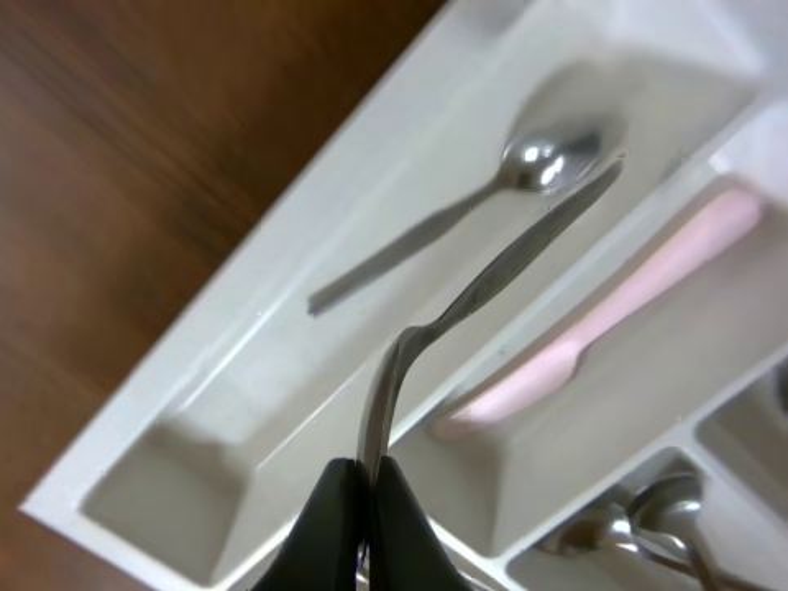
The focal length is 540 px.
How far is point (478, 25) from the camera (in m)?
0.161
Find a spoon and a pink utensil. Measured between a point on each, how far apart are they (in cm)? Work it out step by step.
Spoon: pixel (550, 158), depth ≈ 21.8 cm
Pink utensil: pixel (724, 220), depth ≈ 22.3 cm
Difference in the image plane ≈ 7.9 cm
Depth difference = 22.3 − 21.8 = 0.5 cm
Straight-line distance = √(difference in the image plane² + depth difference²) = √(7.9² + 0.5²) = 7.9 cm
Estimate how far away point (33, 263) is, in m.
0.244
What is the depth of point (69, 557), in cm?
30.7
